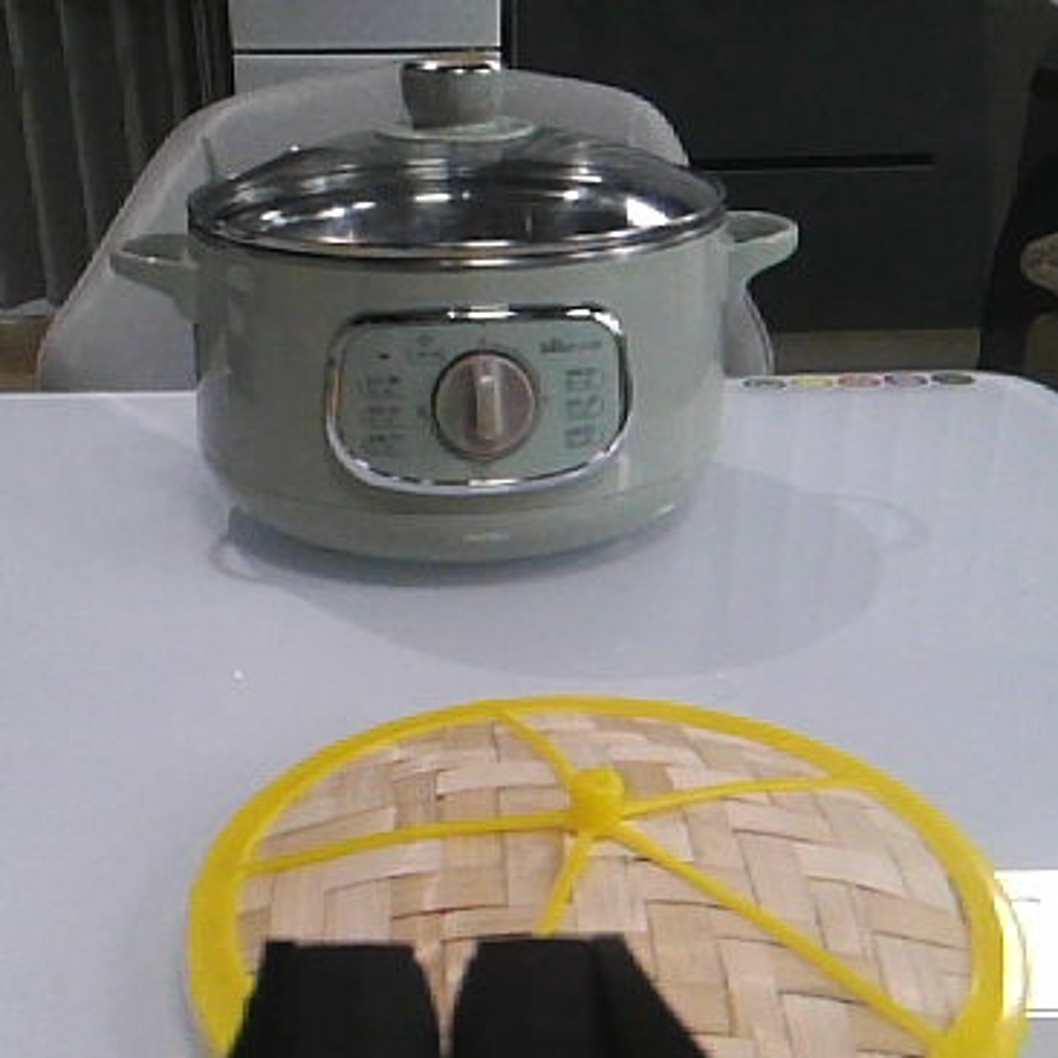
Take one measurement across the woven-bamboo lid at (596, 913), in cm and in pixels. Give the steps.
Actual size ≈ 21.3 cm
Edges: (228, 827), (1022, 1013)
Apparent size = √((1022 - 228)² + (1013 - 827)²) = 815 px
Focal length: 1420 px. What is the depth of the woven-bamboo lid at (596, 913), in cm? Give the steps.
Distance = focal length · actual size / apparent size = 1420 · 21.3 / 815 = 37.1 cm
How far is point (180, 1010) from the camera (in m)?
0.373
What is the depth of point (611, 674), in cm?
53.3
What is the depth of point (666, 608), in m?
0.582
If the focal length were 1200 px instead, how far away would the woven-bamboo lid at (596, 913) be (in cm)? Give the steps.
Distance = focal length · actual size / apparent size = 1200 · 21.3 / 815 = 31.4 cm
